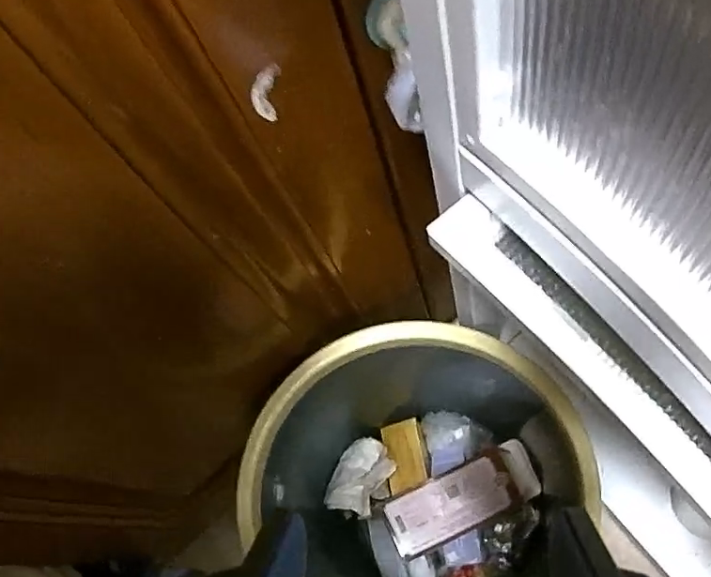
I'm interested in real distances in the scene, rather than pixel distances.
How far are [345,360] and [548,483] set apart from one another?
196 mm

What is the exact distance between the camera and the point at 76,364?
0.862ft

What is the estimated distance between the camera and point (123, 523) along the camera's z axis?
418 mm

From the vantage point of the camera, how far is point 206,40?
183 millimetres

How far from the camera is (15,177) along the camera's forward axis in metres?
0.172

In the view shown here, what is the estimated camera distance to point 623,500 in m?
0.403

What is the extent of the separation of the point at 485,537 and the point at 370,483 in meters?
0.113

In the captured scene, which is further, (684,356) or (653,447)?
(653,447)

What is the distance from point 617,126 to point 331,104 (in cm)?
14.0

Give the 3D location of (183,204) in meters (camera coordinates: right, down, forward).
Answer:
(-0.074, -0.037, 0.239)

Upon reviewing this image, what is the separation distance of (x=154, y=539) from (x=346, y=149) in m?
0.413

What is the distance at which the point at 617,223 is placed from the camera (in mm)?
166

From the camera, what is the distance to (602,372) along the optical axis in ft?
0.649

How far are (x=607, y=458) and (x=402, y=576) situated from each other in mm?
214

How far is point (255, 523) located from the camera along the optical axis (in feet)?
1.164

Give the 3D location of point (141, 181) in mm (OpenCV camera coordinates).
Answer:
(-85, -44, 214)

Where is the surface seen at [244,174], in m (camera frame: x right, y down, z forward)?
(-0.049, -0.051, 0.249)

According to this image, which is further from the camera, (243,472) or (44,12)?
(243,472)

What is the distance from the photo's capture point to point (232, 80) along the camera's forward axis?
20.6cm

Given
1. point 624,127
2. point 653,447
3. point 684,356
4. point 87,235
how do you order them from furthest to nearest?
1. point 87,235
2. point 653,447
3. point 684,356
4. point 624,127

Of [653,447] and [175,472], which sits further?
[175,472]

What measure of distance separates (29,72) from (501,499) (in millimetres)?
447

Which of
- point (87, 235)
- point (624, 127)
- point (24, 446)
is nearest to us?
point (624, 127)
